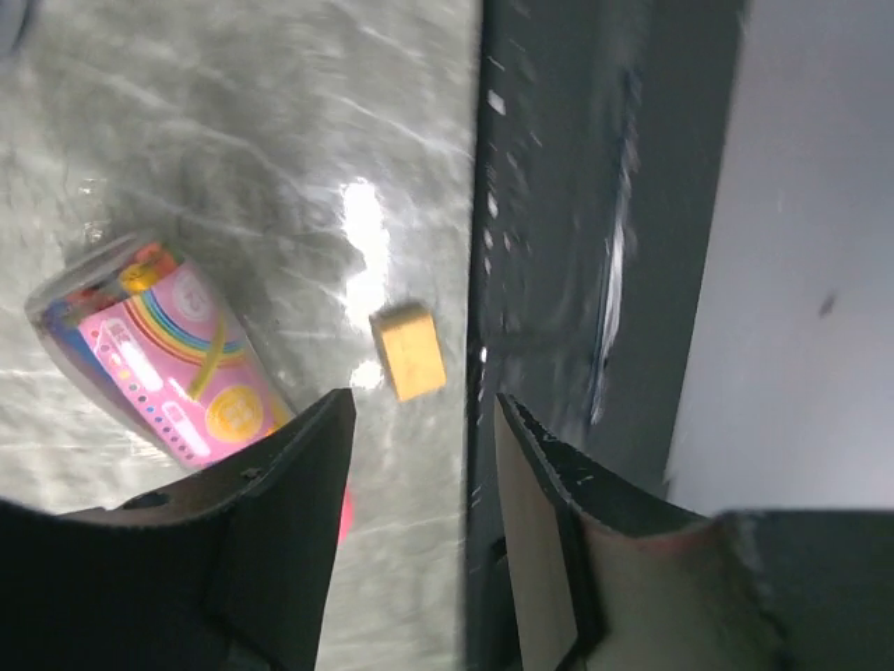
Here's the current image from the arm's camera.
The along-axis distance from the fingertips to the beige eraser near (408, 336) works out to 5.7cm.
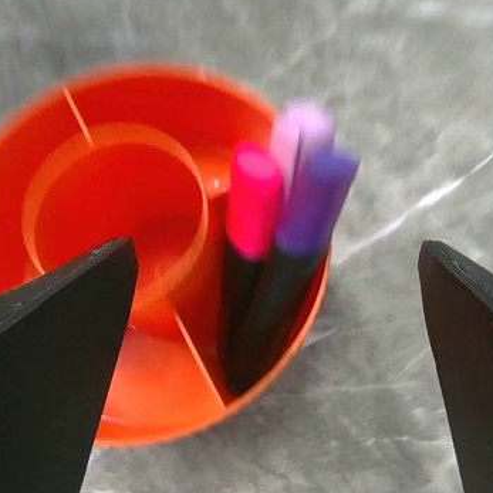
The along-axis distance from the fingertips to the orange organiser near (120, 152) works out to 6.1cm.
